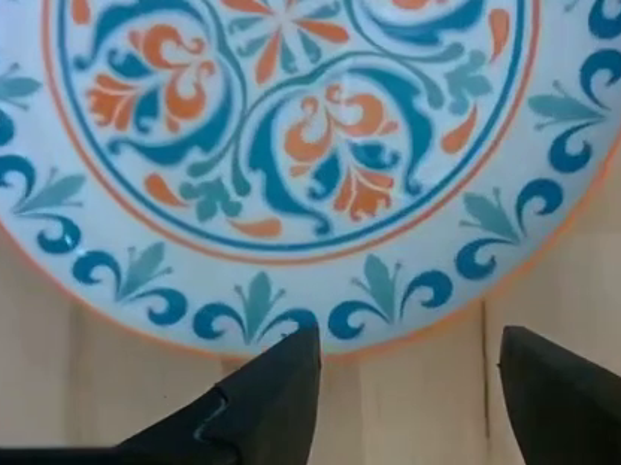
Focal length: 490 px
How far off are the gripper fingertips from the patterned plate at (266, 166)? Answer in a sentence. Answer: It measures 0.076 metres.
